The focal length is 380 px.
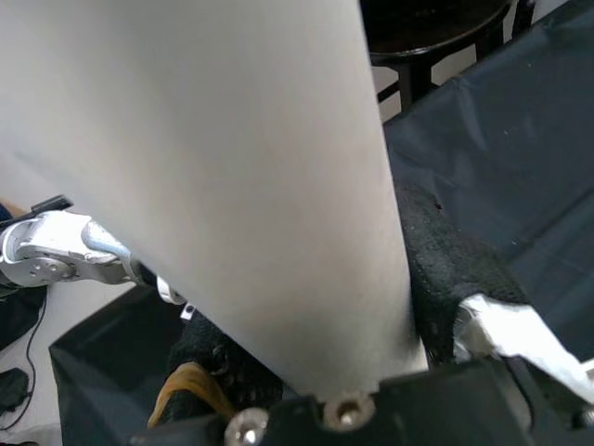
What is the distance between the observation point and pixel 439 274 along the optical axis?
0.200ft

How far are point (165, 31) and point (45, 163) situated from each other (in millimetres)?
26

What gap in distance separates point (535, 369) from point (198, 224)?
2.42 inches

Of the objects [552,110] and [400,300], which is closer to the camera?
[400,300]

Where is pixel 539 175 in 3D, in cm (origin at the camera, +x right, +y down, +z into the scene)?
(22.7, -4.1, 35.1)

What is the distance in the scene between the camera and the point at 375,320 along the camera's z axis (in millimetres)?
60

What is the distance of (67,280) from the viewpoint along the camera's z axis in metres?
0.320

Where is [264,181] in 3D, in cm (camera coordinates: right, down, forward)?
(-0.4, -0.5, 5.2)

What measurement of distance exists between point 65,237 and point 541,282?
0.369m

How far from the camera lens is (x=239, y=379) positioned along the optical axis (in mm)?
66

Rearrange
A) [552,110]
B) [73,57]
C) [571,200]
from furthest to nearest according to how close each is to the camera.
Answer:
[552,110] > [571,200] > [73,57]

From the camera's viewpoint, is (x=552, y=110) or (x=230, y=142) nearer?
(x=230, y=142)

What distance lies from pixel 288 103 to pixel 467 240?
40mm

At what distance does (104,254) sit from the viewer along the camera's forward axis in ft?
0.945

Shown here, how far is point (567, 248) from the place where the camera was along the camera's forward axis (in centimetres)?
29.9

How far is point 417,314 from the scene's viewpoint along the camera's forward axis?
0.067 meters

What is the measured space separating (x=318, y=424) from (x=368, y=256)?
0.027 metres

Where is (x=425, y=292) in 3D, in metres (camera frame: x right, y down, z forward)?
(0.021, 0.012, 0.062)

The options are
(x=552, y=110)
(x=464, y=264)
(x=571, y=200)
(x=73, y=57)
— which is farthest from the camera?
(x=552, y=110)

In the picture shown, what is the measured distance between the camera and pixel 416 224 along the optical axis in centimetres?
7.0

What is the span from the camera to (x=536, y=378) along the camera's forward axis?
64 millimetres

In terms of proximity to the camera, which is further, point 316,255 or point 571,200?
point 571,200
